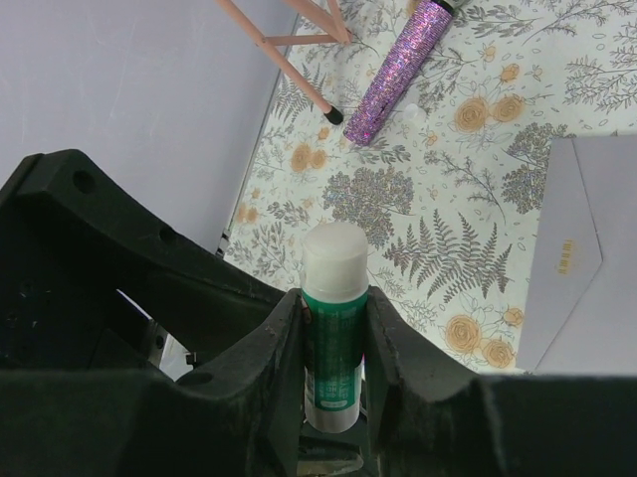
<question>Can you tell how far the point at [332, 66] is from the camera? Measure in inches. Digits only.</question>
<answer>25.3</answer>
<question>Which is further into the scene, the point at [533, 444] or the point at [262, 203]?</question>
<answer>point at [262, 203]</answer>
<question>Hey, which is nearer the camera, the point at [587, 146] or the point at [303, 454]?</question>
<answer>point at [303, 454]</answer>
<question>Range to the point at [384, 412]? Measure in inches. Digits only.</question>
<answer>3.2</answer>
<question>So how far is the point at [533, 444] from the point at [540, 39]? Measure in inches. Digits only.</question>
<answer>19.4</answer>
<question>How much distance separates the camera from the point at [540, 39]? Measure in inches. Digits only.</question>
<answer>16.6</answer>
